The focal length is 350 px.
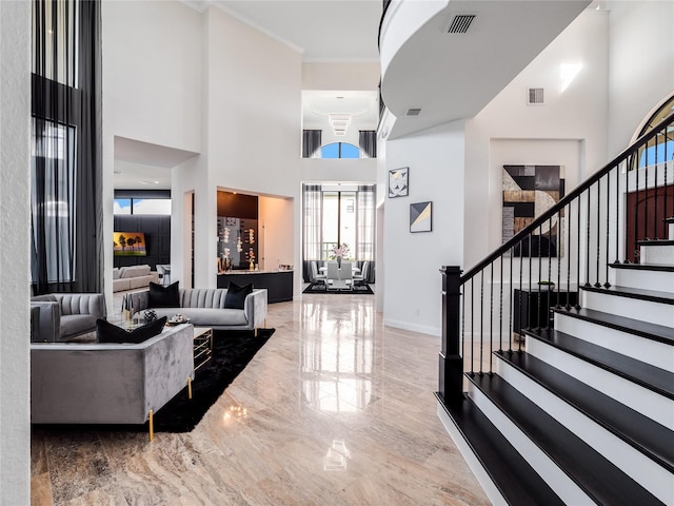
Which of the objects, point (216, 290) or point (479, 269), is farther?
point (216, 290)

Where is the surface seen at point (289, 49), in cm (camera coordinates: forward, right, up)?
(857, -117, 497)

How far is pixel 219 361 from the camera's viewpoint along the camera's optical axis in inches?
168

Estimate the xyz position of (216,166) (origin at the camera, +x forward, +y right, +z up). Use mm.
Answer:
(7195, -2469, 1779)

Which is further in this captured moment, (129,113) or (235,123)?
(235,123)

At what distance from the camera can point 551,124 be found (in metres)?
5.31

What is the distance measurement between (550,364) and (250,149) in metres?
7.05

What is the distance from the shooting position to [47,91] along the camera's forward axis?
17.1 feet

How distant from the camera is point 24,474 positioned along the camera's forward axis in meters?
0.61

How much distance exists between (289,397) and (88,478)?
1.56 meters

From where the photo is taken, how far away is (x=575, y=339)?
8.64ft

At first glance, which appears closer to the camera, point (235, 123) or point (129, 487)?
point (129, 487)

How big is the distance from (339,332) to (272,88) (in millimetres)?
5972

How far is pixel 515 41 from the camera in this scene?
3131 millimetres

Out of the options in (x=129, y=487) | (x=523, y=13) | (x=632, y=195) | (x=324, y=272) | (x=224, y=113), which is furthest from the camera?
(x=324, y=272)

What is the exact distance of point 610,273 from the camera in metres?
4.87

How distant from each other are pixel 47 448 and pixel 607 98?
7657 millimetres

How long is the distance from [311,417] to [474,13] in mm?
3492

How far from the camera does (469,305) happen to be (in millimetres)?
5273

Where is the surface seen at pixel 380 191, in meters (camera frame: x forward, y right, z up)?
(7.89, 0.98, 1.38)

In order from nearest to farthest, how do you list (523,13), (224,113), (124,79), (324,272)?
(523,13) < (124,79) < (224,113) < (324,272)

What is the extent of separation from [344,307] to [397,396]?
196 inches

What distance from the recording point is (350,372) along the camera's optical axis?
12.9 ft
